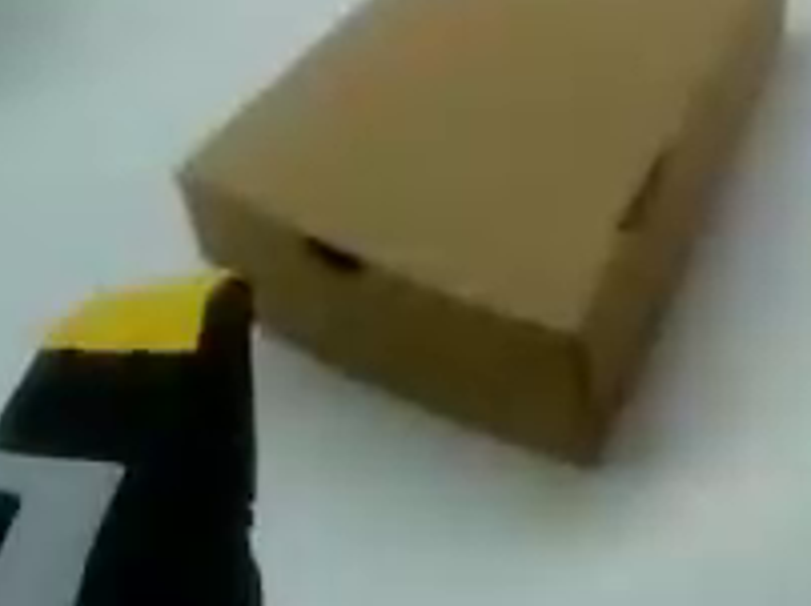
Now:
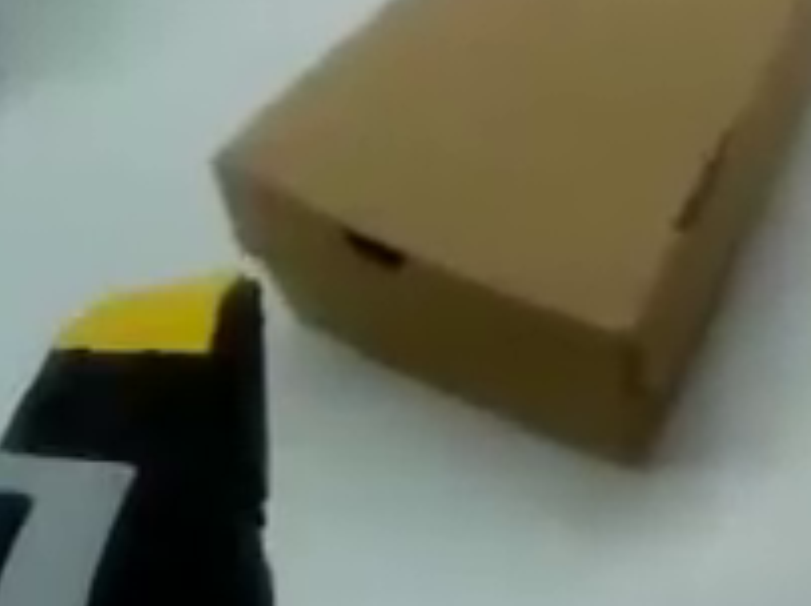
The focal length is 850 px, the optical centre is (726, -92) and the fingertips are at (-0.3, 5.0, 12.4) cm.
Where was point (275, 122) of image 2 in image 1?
[236, 135]
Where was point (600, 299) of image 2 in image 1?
[548, 301]
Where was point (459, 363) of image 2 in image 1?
[412, 365]
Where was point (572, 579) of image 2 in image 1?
[530, 575]
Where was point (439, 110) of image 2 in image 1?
[393, 122]
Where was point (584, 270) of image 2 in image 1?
[532, 274]
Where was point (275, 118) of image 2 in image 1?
[235, 131]
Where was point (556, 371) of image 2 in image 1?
[506, 372]
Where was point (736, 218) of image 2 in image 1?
[681, 223]
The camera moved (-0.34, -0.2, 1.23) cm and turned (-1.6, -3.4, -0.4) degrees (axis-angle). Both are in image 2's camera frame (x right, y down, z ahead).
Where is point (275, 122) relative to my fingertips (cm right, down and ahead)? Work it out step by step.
Match in image 1: (236, 135)
Lens distortion: too large to triangulate
Depth ≈ 25.3 cm
Right of the camera ≈ -15.3 cm
Down from the camera ≈ 7.3 cm
From the fingertips = (right, down, depth) − fingertips = (-15.3, 7.3, 25.3) − (-0.3, 5.0, 12.4) = (-15.0, 2.3, 12.9) cm
Between the fingers? no
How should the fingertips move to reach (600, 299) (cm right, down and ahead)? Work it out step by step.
Match in image 1: (548, 301)
Lens distortion: too large to triangulate
Depth ≈ 20.1 cm
Right of the camera ≈ -3.2 cm
Down from the camera ≈ 10.1 cm
From the fingertips = (right, down, depth) − fingertips = (-3.2, 10.1, 20.1) − (-0.3, 5.0, 12.4) = (-2.9, 5.1, 7.7) cm
Between the fingers? no
